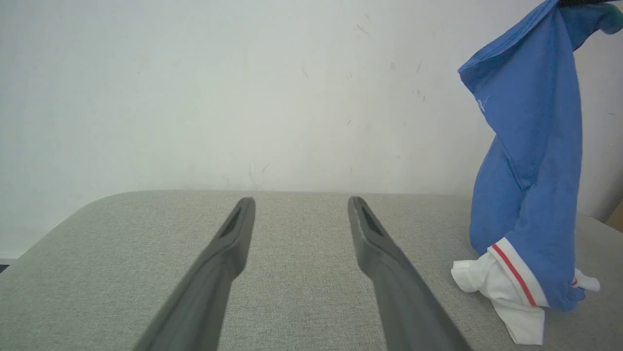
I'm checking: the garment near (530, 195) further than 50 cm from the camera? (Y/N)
N.

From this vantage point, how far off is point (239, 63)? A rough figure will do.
50 cm.

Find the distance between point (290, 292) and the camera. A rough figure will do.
25 cm.

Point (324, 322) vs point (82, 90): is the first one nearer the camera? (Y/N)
Y.

